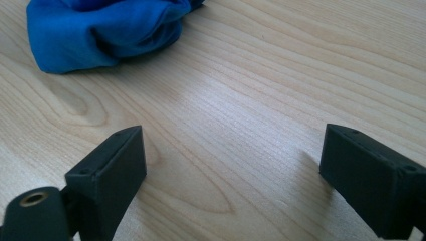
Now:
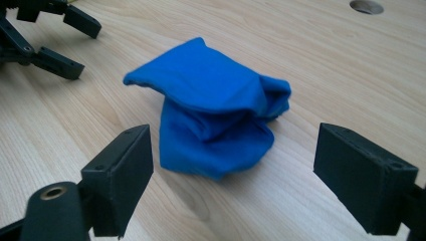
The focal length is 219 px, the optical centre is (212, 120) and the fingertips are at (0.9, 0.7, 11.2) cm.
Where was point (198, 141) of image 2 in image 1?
[68, 9]
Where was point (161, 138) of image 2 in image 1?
[28, 23]
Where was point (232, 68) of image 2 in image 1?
out of view
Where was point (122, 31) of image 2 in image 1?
out of view
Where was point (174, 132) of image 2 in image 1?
[41, 9]
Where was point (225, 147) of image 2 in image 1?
[105, 11]
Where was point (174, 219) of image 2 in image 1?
[55, 129]
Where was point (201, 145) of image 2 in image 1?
[71, 12]
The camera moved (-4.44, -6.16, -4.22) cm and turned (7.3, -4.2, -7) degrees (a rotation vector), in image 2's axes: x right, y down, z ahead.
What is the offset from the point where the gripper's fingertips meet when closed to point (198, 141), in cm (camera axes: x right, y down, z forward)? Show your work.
In image 1: (68, 9)
Lens distortion: small
With the camera's turn undone = (68, 9) rotated by (-7.3, 4.2, 7) degrees = (108, 32)
Parallax in y = 32 - 141 = -109 px
Pixels from centre = 32 - 120 = -88 px
Depth = (focal length × move down - pixels from centre × move ahead) / parallax = (219 × (-6.16) - (-88) × (-4.22)) / (-109) = (-1349.04 - 371.36) / (-109) = -1720.4 / (-109) = 15.8 cm
Right of the camera = (x - centre x) × depth / focal length = (198 - 212) × 15.8 / 219 = -1.0 cm
Down from the camera = (y - centre y) × depth / focal length = (141 - 120) × 15.8 / 219 = 1.5 cm
Offset = (right, down, depth) - fingertips = (-1.0, 1.5, 15.8) - (0.9, 0.7, 11.2) = (-1.9, 0.8, 4.6) cm
If I closed now, would that point be between the fingertips? no
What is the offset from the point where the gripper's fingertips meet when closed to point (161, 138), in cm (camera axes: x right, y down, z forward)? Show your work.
In image 1: (28, 23)
Lens distortion: small
With the camera's turn undone = (28, 23) rotated by (-7.3, 4.2, 7) degrees = (72, 41)
Parallax in y = 41 - 138 = -97 px
Pixels from centre = 41 - 120 = -79 px
Depth = (focal length × move down - pixels from centre × move ahead) / parallax = (219 × (-6.16) - (-79) × (-4.22)) / (-97) = (-1349.04 - 333.38) / (-97) = -1682.42 / (-97) = 17.3 cm
Right of the camera = (x - centre x) × depth / focal length = (161 - 212) × 17.3 / 219 = -4.0 cm
Down from the camera = (y - centre y) × depth / focal length = (138 - 120) × 17.3 / 219 = 1.4 cm
Offset = (right, down, depth) - fingertips = (-4.0, 1.4, 17.3) - (0.9, 0.7, 11.2) = (-4.9, 0.7, 6.1) cm
If I closed now, would that point be between the fingertips? no
